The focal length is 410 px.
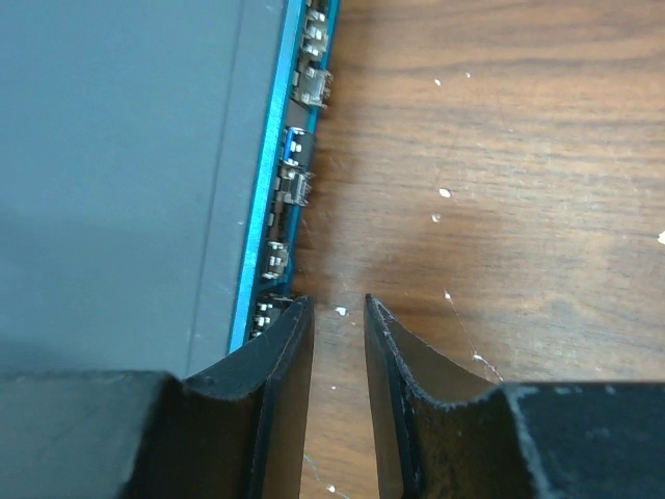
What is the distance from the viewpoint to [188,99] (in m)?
0.145

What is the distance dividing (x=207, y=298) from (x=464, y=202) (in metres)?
0.107

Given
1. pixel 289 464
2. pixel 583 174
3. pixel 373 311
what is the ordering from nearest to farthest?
1. pixel 289 464
2. pixel 373 311
3. pixel 583 174

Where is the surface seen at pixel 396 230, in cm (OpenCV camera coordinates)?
(2.3, -1.1, 17.2)

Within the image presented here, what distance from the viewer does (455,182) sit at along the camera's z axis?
0.536 ft

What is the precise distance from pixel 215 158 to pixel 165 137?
22 mm

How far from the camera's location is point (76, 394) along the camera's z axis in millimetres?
33

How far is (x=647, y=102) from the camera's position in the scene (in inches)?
5.65

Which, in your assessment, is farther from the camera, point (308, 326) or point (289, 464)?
point (308, 326)

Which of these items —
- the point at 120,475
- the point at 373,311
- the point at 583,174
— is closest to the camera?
the point at 120,475

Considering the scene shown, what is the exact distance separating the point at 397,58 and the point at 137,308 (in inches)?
5.68

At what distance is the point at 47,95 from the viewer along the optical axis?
16.1 centimetres

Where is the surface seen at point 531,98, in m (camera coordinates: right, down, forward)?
(0.072, -0.060, 0.153)

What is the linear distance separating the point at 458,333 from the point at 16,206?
195mm

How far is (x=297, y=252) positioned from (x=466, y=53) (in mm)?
106

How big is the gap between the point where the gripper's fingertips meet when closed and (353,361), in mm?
45

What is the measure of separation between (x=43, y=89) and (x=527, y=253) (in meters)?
0.203

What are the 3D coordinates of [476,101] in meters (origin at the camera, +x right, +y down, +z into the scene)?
(0.053, -0.060, 0.158)

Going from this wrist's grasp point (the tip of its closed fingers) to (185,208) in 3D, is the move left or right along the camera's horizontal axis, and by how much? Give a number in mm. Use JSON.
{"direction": "left", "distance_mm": 56}

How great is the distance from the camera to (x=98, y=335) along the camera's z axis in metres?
0.169

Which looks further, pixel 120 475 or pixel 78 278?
pixel 78 278

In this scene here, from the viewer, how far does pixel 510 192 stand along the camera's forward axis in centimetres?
15.8

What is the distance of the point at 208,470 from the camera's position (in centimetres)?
4.8

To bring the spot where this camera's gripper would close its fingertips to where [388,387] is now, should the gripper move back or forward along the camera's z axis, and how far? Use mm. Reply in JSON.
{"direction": "back", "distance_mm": 70}

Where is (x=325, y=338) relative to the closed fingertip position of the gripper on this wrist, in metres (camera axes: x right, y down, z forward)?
(-0.005, 0.019, 0.036)

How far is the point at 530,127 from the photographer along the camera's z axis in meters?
0.154

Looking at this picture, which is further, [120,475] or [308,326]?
[308,326]
